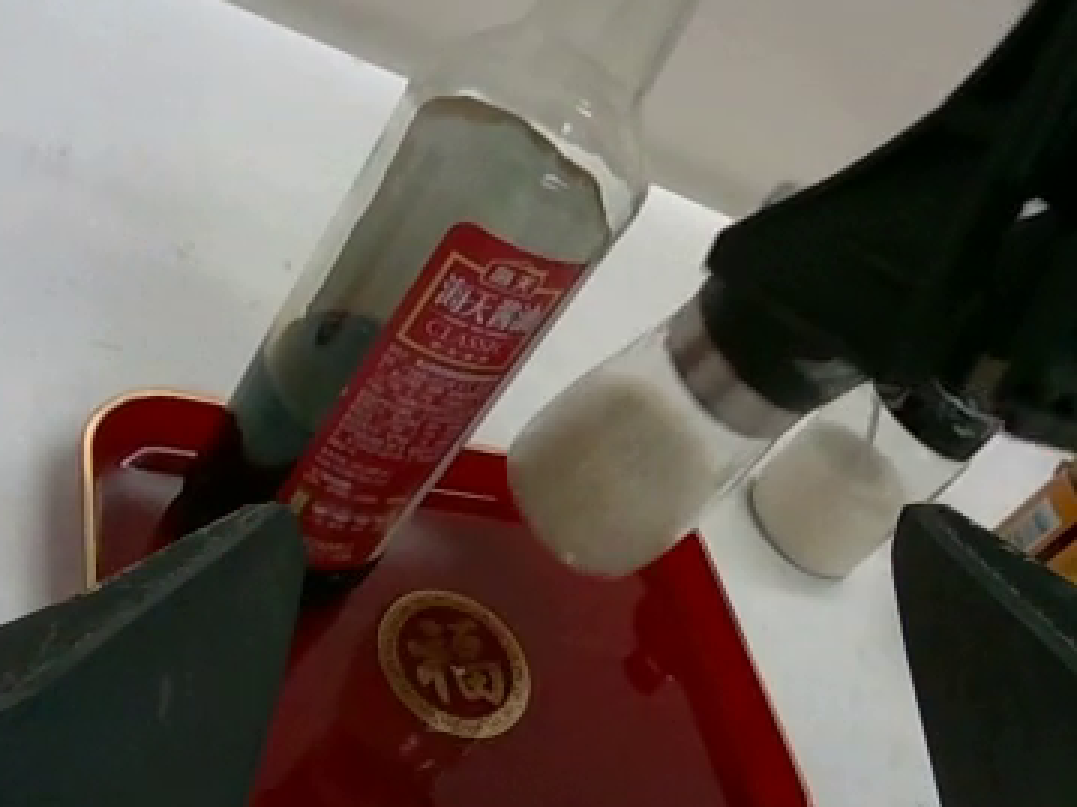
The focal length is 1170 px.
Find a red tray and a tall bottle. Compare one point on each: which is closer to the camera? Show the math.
Red tray: pixel (502, 727), depth ≈ 37.5 cm
Tall bottle: pixel (502, 181), depth ≈ 26.8 cm
Compare the depths: 26.8 < 37.5
Answer: tall bottle
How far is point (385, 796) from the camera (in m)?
0.332
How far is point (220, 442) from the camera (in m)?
0.339
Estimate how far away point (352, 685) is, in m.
0.352
